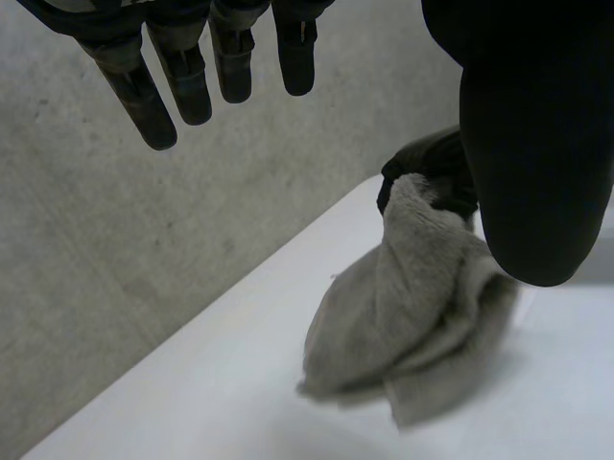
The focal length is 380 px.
Q1. What's the distance to point (446, 445) from the camera position? Report lengths in cm.
A1. 25.2 centimeters

Q2. By what amount is point (322, 70) deeper than point (582, 356)? Report lengths in cm.
A2. 66.0 centimeters

Q3. Estimate the camera's range to point (497, 425). Report lengths in cm.
A3. 24.8 centimeters

